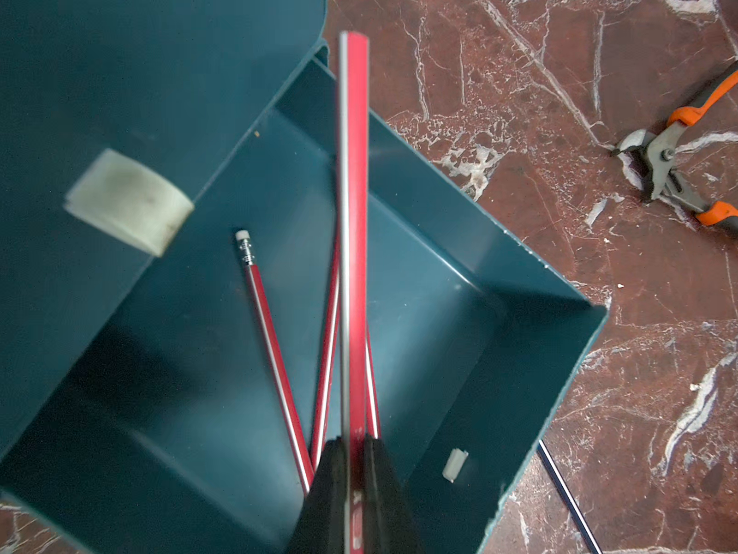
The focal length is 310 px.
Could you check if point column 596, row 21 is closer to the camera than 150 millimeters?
no
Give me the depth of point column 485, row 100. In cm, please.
approximately 30.6 centimeters
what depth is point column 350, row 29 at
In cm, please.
approximately 29.8 centimeters
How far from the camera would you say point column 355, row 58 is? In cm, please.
approximately 6.2 centimeters
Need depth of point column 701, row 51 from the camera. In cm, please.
approximately 35.3 centimeters
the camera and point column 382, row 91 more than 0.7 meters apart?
no
